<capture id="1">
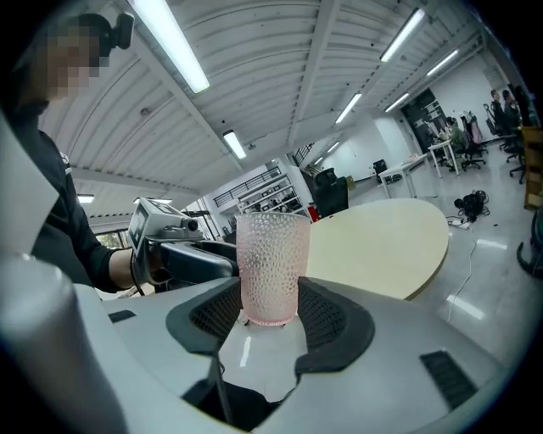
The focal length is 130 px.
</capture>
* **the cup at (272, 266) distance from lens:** 10 cm
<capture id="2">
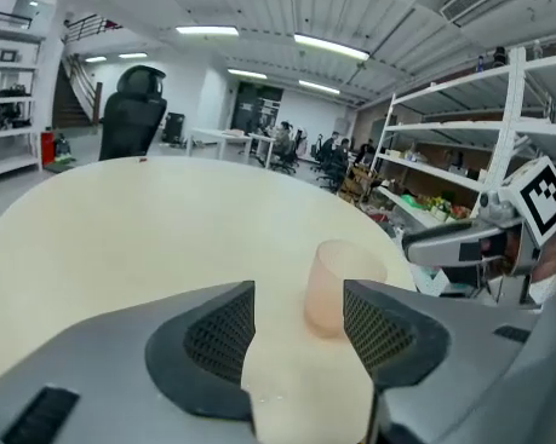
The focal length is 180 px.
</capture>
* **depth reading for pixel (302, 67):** 390 cm
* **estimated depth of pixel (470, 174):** 85 cm
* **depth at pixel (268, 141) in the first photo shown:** 364 cm
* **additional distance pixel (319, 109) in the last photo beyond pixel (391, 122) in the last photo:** 221 cm
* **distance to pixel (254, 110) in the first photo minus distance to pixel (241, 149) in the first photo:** -58 cm
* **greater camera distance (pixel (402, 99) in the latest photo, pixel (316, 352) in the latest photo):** Pixel (402, 99) in the latest photo
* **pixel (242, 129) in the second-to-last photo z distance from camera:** 261 cm
